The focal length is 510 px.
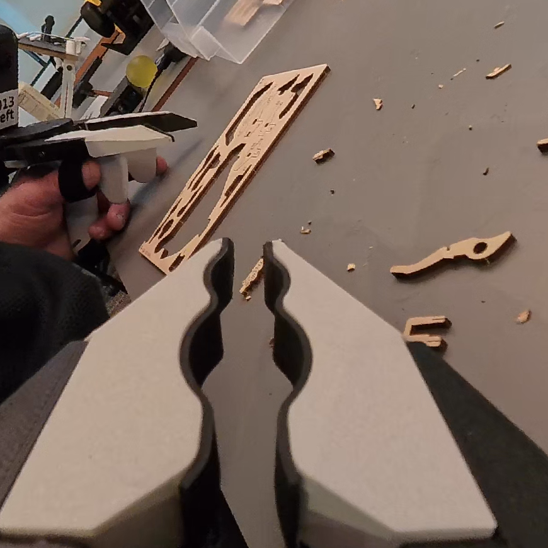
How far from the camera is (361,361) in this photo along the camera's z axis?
0.091 metres

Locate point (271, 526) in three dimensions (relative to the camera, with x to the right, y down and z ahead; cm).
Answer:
(-0.1, 8.1, 16.0)

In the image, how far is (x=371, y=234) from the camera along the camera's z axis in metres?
0.207

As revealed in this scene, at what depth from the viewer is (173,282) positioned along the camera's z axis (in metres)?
0.111

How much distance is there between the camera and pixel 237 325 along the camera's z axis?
238 millimetres

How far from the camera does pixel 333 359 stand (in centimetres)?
9.1

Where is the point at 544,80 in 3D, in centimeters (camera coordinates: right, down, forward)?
(9.5, -6.8, 18.9)

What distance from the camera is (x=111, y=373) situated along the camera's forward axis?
3.35 inches

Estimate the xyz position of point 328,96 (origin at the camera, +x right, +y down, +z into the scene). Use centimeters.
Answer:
(3.1, -10.5, 30.7)

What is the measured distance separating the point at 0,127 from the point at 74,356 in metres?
0.412

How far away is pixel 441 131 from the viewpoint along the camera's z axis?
21.4 centimetres

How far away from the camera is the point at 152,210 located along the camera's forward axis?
1.402 ft

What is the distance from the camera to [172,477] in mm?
68
